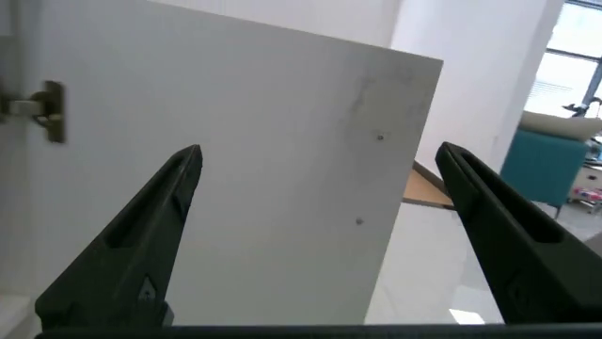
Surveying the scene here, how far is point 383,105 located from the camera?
37.7 cm

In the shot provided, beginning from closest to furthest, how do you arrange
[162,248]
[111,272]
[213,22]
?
[111,272], [162,248], [213,22]

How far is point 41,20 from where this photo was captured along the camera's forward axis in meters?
0.29

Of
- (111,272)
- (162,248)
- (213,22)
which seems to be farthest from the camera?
(213,22)

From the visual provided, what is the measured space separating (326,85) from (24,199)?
35.3cm

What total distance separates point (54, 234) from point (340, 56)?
15.03 inches

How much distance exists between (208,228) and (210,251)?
33mm

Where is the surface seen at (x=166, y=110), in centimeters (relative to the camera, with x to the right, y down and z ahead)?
(-14.8, -7.0, 34.0)

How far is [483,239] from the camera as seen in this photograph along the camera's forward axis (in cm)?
10.0

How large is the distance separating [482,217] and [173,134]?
1.070ft

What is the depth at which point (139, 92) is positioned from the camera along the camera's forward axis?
32.8 centimetres

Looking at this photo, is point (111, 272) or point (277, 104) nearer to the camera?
point (111, 272)

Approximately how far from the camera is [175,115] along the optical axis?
34.4 cm

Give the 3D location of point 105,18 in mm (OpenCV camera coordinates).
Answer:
(-193, -154, 303)

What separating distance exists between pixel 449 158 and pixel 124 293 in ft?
0.38

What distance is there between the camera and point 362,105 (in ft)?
1.23

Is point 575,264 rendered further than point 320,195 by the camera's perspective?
No

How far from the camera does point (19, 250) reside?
13.34 inches

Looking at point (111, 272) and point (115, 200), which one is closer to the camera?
point (111, 272)

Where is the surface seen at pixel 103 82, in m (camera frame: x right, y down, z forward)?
(-0.204, -0.094, 0.316)

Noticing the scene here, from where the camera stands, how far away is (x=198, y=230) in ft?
1.26

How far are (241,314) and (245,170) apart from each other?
21.1 centimetres

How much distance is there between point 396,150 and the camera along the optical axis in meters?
0.40
